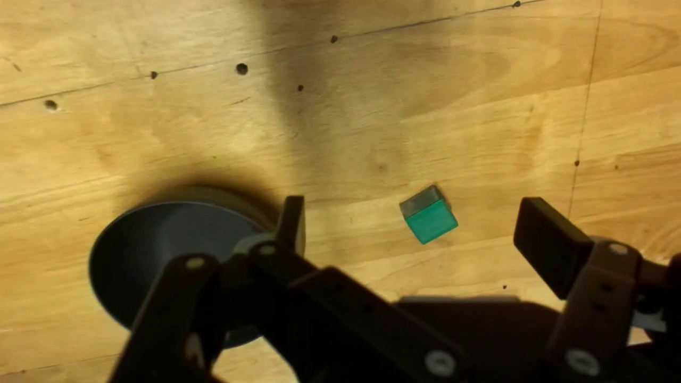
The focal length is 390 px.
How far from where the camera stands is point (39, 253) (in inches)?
15.14

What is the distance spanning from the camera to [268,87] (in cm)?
32.4

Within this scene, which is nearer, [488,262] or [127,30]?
[127,30]

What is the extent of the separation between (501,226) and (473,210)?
0.04 metres

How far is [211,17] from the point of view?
29.8 cm

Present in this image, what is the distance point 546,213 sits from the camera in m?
0.14

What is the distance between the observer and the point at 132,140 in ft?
1.11

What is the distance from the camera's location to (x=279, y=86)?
324 millimetres

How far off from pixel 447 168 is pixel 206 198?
0.22 meters

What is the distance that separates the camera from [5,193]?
13.94 inches

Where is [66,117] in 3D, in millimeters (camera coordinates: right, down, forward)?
(-231, -63, 326)

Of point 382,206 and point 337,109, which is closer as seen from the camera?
point 337,109

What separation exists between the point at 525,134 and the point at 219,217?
0.29 meters

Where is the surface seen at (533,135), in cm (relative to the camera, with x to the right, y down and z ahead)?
(17.3, -5.3, 35.4)

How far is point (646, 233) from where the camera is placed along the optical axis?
1.359ft

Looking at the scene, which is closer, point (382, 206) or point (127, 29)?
point (127, 29)

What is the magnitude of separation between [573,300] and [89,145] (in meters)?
0.38

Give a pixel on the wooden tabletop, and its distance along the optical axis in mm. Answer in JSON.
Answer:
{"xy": [452, 122], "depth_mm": 347}

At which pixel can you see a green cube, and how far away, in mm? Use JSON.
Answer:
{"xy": [430, 218], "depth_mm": 367}
